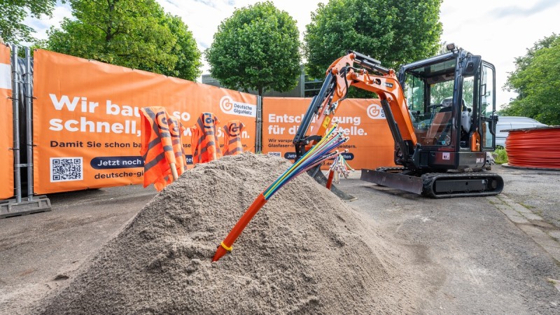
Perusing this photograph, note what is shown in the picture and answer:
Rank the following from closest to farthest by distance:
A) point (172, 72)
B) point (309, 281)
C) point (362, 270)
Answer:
point (309, 281), point (362, 270), point (172, 72)

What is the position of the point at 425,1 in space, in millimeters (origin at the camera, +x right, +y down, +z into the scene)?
(7330, -7895, 13164)

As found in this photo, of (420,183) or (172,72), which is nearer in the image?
(420,183)

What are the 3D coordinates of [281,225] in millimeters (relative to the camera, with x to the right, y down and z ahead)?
(7, 438, 1674)

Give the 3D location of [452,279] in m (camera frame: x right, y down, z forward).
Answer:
(1.41, 1.00, 2.14)

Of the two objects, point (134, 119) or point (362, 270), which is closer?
point (362, 270)

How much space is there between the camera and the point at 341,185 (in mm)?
6770

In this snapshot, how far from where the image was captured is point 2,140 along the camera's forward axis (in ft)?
12.7

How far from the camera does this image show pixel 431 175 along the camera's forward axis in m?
5.53

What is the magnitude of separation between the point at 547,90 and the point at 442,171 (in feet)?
78.9

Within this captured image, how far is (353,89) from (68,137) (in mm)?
13686

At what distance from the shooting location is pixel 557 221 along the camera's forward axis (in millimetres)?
3926

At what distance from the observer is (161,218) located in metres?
1.49

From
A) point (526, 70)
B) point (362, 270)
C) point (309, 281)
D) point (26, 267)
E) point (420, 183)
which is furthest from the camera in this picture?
point (526, 70)

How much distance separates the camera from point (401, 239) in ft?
9.82

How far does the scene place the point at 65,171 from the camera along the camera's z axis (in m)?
4.63

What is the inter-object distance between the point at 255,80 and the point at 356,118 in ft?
33.6

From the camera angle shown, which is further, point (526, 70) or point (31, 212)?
point (526, 70)

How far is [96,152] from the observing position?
511 cm

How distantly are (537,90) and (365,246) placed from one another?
1157 inches

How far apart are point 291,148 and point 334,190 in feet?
13.9

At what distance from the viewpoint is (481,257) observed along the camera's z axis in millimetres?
2605

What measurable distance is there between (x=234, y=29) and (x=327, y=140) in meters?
19.0
